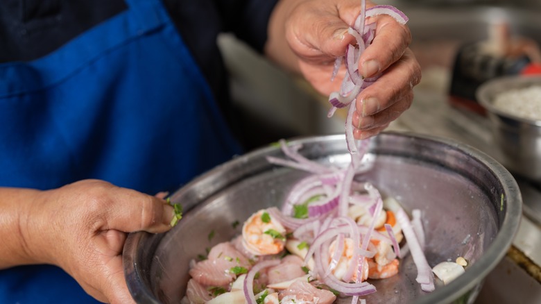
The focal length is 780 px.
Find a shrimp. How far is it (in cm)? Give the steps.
Pixel: (346, 262)
Opposite edges: (334, 240), (361, 280)
Size in the image = sqrt((361 - 334)^2 + (280 - 240)^2) = 48 px
Actual size ≈ 4.2 cm
Distance from the camera = focal length * actual size / size in the image = 780 * 4.2 / 48 = 68.2 cm
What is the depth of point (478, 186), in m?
0.67
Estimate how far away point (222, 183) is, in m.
0.76
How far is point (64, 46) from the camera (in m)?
0.85
